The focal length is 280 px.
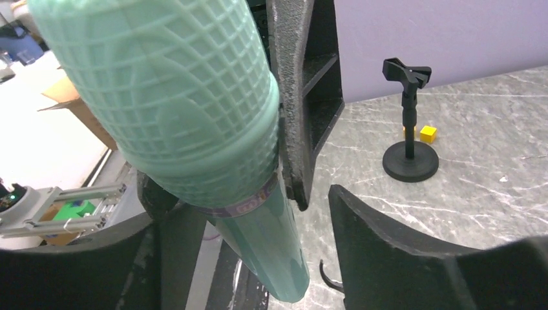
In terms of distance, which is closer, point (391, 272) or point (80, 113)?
point (391, 272)

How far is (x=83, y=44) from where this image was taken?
45 mm

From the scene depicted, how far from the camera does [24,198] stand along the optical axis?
84.2cm

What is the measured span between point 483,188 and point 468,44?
399 millimetres

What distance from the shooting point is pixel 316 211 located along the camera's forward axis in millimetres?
589

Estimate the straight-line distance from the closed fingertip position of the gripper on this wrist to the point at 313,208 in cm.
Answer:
46.5

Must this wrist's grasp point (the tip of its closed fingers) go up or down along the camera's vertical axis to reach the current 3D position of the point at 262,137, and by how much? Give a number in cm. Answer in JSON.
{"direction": "up", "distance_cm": 2.3}

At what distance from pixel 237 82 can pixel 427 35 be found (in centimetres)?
79.0

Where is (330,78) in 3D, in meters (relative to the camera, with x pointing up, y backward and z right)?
(0.037, -0.136, 0.025)

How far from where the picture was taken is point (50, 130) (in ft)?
5.705

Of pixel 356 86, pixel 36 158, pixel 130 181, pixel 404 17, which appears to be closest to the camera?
pixel 404 17

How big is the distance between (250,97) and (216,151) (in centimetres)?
1.5

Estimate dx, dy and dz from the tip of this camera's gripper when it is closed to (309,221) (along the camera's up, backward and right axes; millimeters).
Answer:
(-120, -429, 69)

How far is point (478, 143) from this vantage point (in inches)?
22.91

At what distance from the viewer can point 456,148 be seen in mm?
589

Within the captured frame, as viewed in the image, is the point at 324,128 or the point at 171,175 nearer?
the point at 171,175

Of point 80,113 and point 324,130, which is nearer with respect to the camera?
point 324,130

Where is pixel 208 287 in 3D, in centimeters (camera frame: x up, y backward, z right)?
(-25.8, -53.8, -13.6)

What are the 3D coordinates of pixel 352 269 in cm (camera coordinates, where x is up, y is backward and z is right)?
(-4.2, -10.1, 2.6)

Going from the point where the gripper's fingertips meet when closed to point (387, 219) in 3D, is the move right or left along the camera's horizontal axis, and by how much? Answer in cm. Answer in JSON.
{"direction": "right", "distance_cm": 4.1}

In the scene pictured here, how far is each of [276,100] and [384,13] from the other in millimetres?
719

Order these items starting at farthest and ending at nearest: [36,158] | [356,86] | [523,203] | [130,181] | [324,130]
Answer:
[36,158]
[130,181]
[356,86]
[523,203]
[324,130]

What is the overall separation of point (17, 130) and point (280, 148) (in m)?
2.111

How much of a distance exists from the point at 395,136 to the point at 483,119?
7.43 inches

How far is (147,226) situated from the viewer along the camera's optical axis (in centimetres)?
8.6

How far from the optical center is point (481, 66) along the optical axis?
736 mm

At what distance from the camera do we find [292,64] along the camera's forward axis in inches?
3.48
